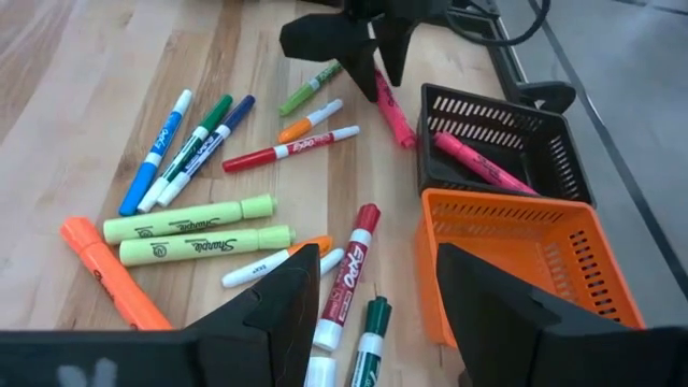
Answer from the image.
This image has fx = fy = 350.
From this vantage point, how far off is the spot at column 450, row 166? Roughly 35.8 cm
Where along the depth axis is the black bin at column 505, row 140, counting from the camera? Roughly 37.4 cm
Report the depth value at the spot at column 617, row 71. Roughly 227.5 cm
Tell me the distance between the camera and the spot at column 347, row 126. Roughly 35.7 cm
